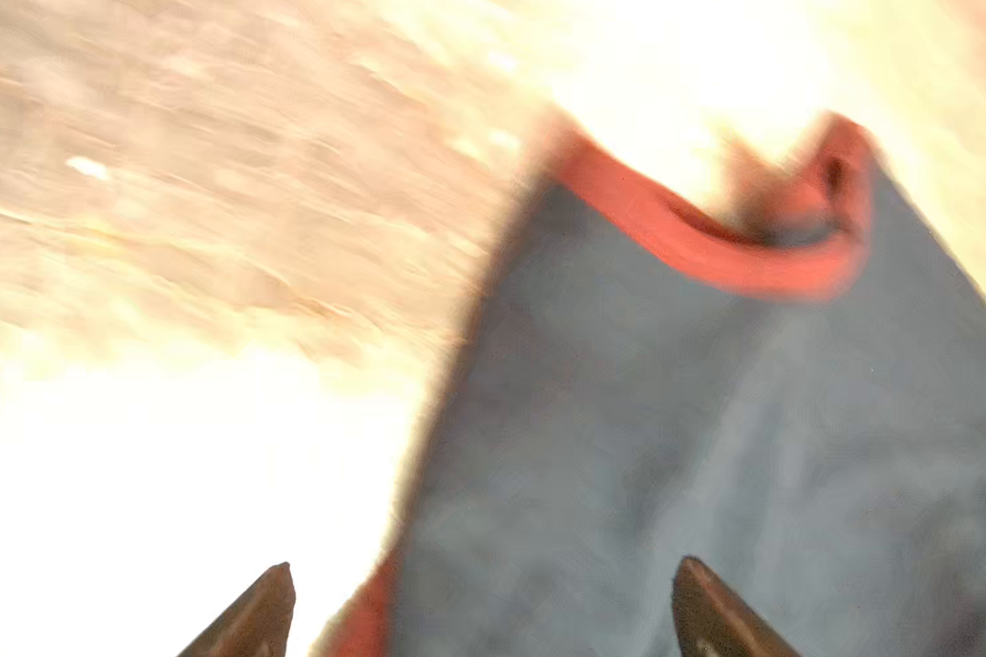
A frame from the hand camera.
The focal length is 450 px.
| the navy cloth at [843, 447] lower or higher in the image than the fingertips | higher |
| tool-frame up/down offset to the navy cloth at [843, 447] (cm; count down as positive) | 9 |
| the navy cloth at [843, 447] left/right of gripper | right |
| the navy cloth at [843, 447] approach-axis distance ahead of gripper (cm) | 14 |
